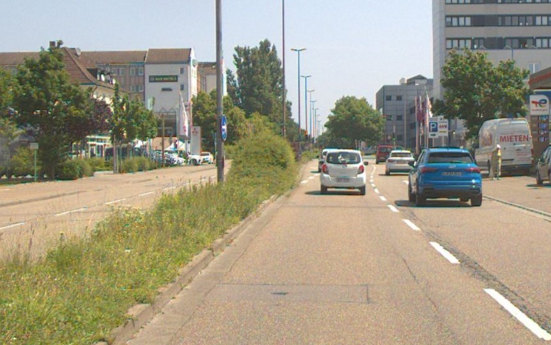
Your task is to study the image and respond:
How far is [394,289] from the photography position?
11.8 m

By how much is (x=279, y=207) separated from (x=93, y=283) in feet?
61.3

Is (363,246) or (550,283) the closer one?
(550,283)

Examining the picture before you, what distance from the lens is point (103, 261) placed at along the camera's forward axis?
12.1m

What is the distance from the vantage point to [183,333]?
8.88 m

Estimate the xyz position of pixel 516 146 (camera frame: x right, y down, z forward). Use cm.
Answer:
(1193, -123, 5035)

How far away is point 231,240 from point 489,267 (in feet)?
15.6

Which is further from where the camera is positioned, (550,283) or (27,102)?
(27,102)

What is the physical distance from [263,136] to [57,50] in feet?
67.9

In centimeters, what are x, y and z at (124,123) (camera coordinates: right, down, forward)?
(-1019, -319, 7063)

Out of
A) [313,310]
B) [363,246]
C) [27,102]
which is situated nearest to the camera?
[313,310]

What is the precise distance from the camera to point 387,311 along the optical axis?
33.2 ft

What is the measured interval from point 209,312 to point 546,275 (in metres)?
5.04

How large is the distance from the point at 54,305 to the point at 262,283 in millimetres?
4054

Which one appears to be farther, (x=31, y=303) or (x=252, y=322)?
(x=252, y=322)

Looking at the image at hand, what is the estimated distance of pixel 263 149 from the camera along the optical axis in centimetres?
3753

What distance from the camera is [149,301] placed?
31.6 feet

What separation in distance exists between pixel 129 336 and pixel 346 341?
5.76ft

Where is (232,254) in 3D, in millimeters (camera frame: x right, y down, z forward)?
(-631, 1169, 15600)

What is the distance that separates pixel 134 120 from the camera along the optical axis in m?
76.1

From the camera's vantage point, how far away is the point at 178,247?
13.7 meters

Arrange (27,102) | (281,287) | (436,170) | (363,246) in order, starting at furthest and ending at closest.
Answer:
(27,102)
(436,170)
(363,246)
(281,287)

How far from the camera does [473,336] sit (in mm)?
8735
